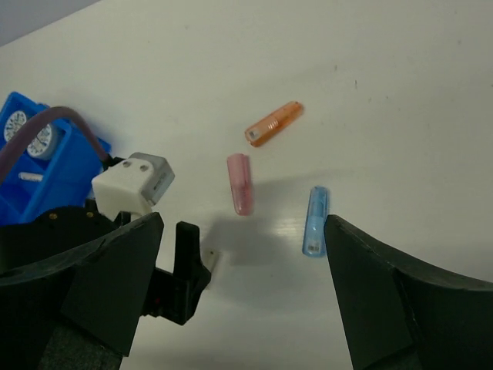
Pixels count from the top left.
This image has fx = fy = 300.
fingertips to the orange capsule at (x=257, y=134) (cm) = 27.4
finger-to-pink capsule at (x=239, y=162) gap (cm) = 27.1
